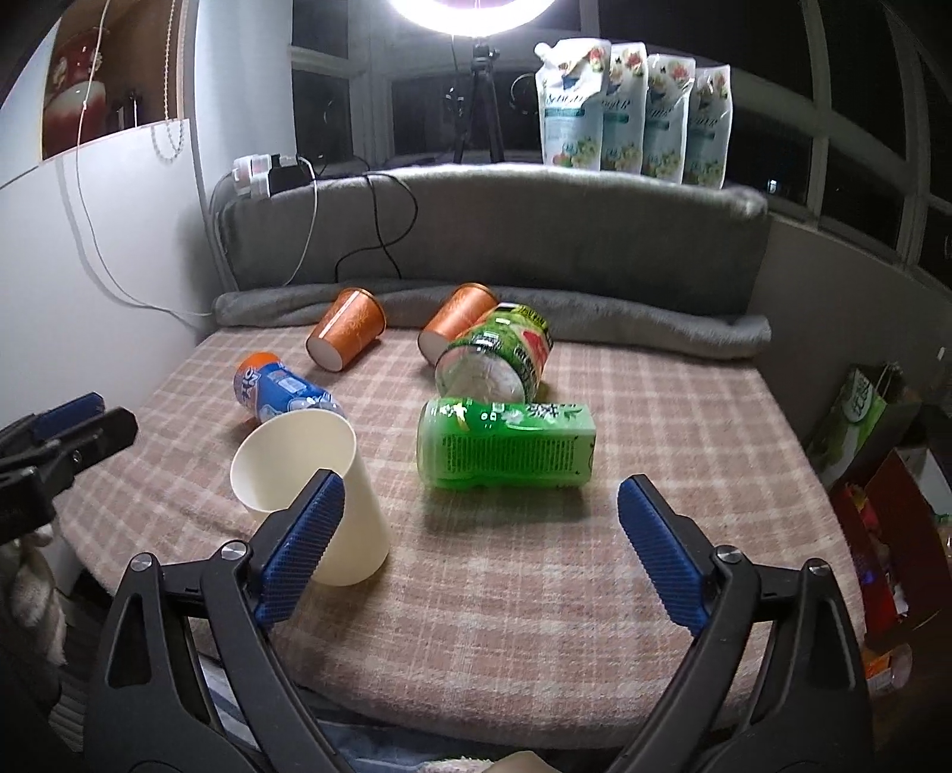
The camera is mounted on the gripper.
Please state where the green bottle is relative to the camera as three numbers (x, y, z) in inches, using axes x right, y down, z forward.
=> (-0.2, 1.7, 8.9)
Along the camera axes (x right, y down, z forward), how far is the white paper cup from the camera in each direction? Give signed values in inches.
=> (-4.5, 1.8, 7.5)
